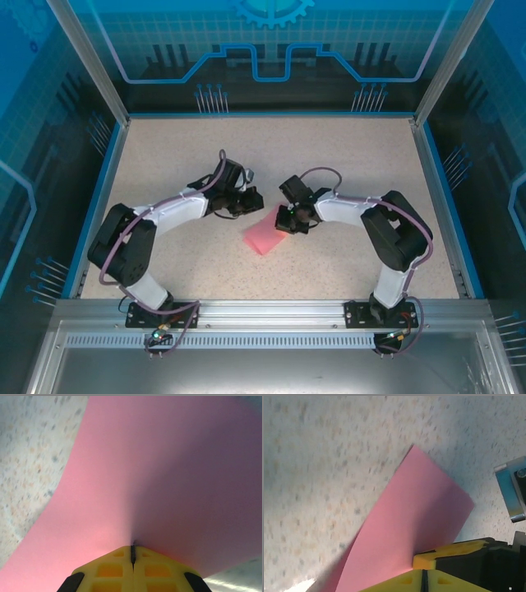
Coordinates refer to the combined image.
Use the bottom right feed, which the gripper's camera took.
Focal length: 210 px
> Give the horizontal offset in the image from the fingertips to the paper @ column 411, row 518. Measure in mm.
12 millimetres to the left
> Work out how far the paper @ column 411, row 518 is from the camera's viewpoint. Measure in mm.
~188 millimetres
